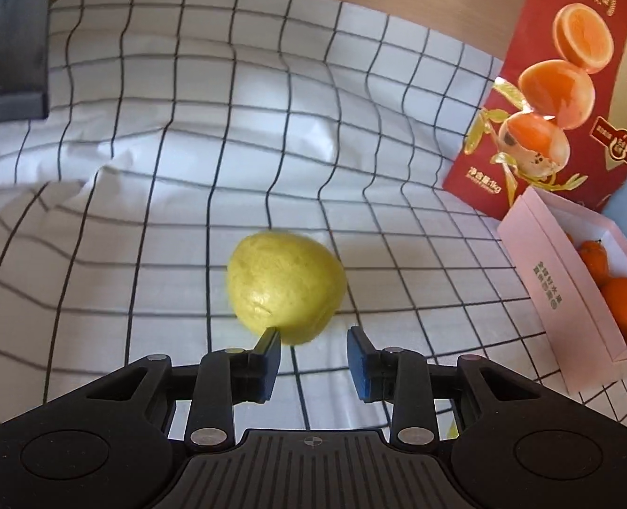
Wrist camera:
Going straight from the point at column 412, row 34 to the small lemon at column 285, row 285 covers 28.6cm.
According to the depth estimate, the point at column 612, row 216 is 37.1cm from the camera.
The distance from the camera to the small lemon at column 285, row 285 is 15.7cm.
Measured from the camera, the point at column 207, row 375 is 8.4cm away.
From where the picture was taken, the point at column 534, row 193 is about 29.6cm away.
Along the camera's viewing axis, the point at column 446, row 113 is 35.9cm out.
